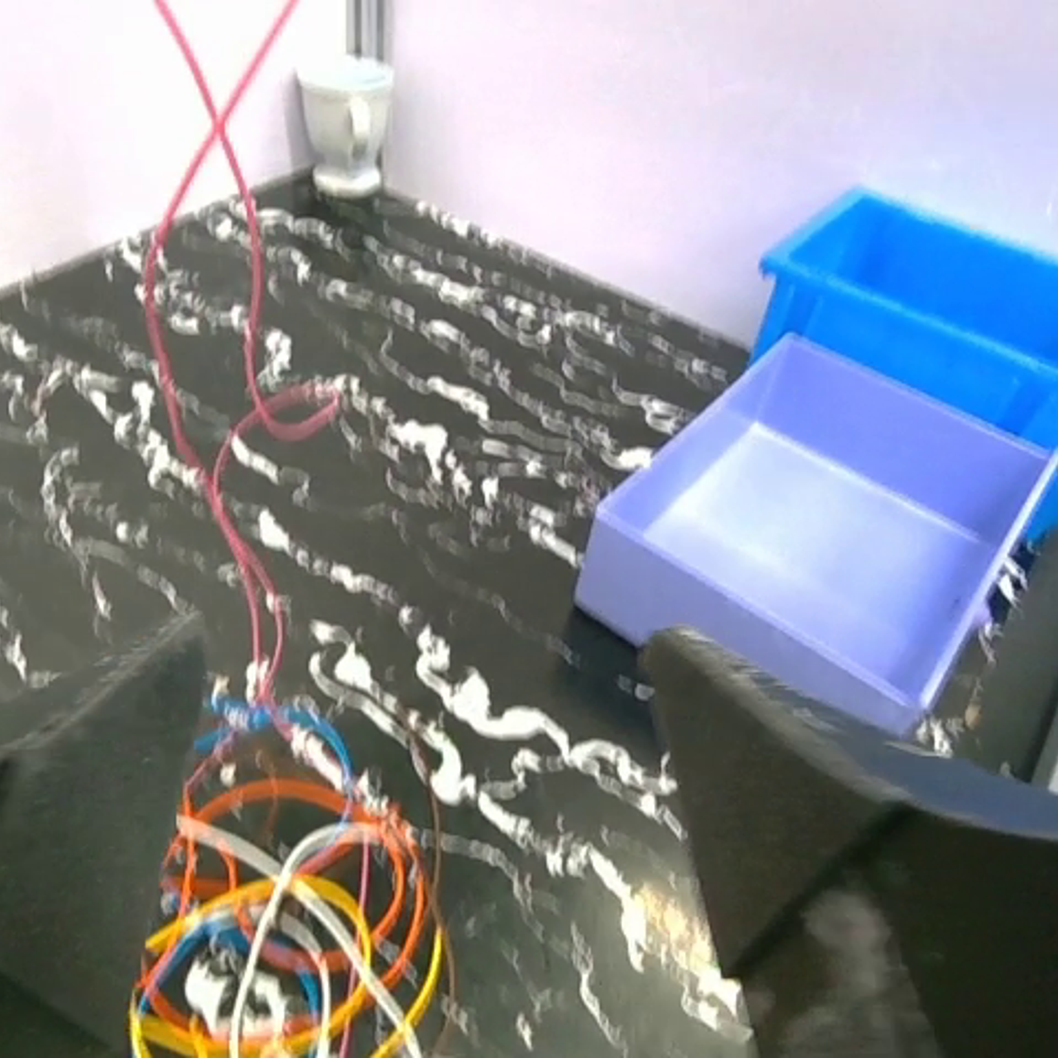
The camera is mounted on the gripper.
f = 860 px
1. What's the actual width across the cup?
2.9 inches
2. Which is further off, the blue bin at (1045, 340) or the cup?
The cup
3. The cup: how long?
4.9 inches
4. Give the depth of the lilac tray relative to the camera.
20.8 inches
